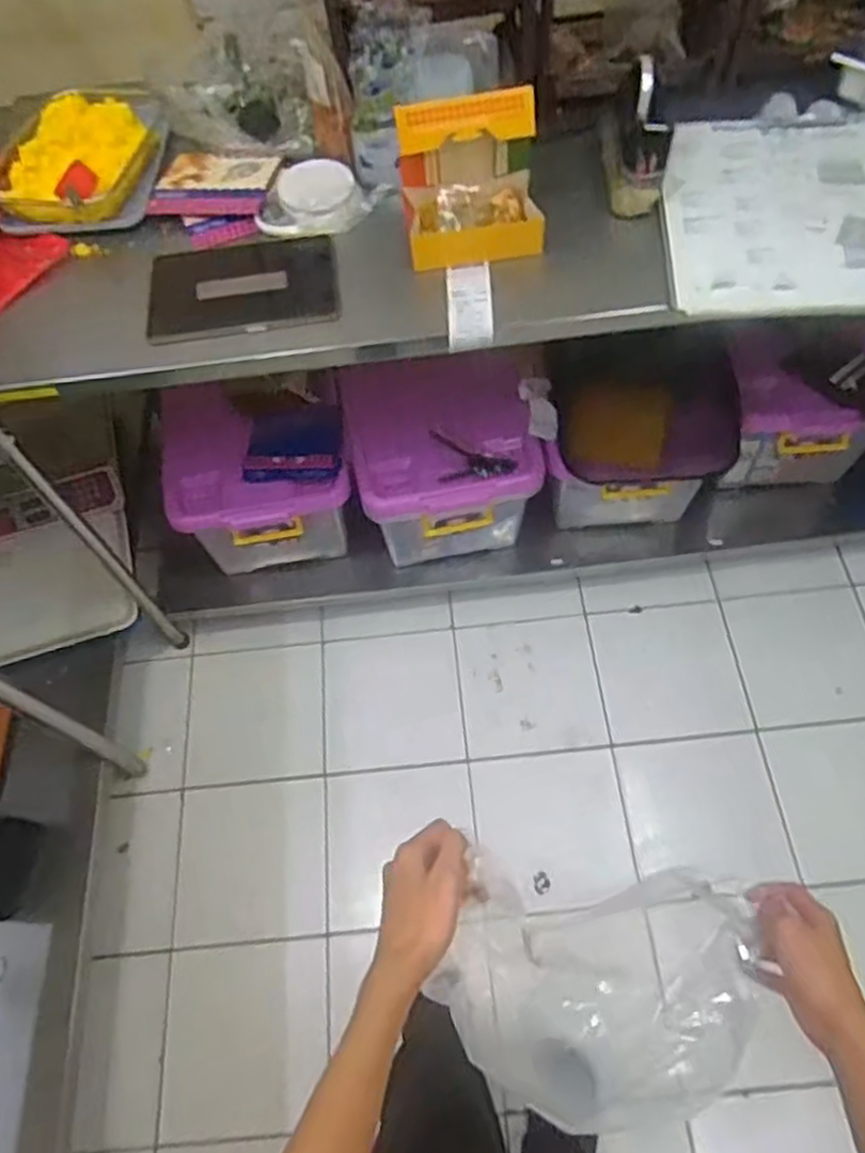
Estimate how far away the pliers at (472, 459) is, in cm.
140.4
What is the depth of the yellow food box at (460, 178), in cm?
95.2
